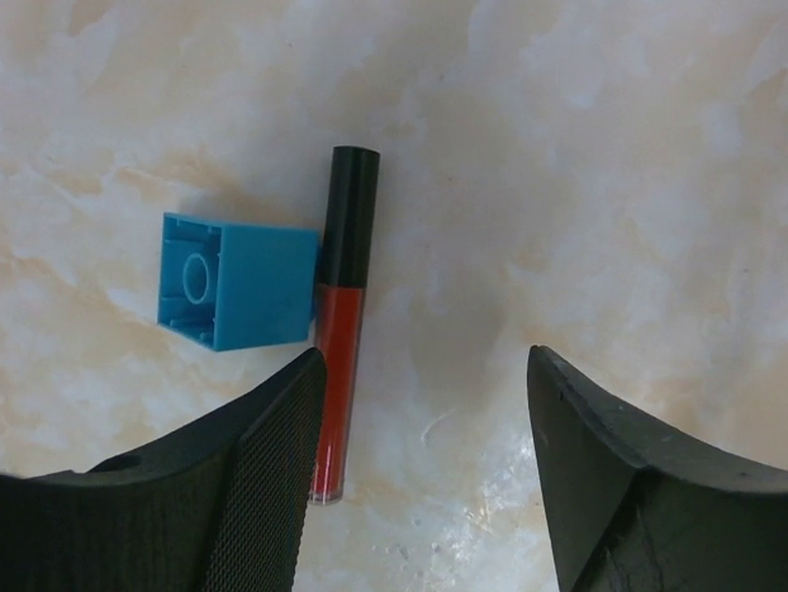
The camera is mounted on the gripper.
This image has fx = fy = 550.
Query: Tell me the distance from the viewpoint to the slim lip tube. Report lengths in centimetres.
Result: About 14.9 cm
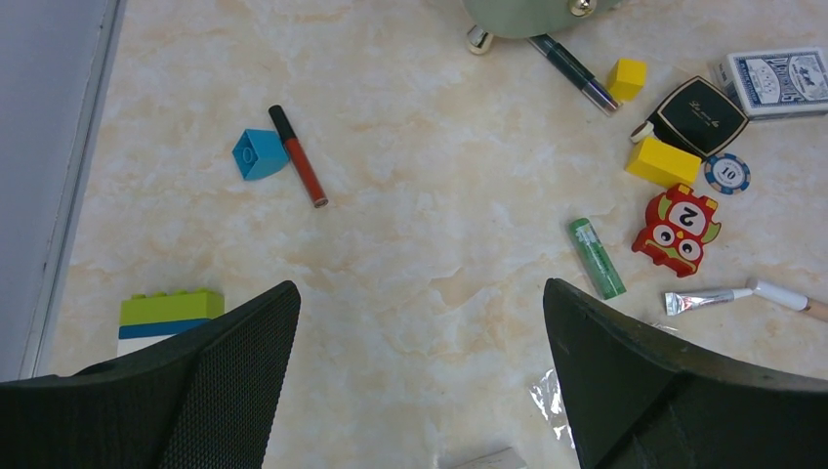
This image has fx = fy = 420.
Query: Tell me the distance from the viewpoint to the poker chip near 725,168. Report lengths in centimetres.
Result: About 37.7 cm
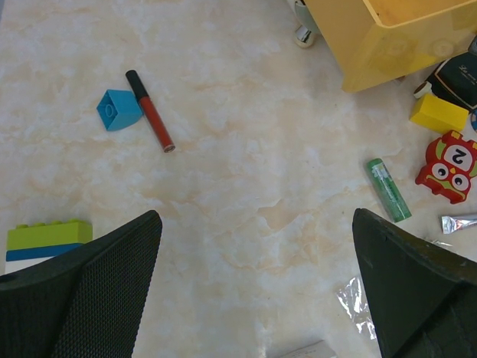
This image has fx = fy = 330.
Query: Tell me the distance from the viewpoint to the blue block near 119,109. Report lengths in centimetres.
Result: About 33.9 cm
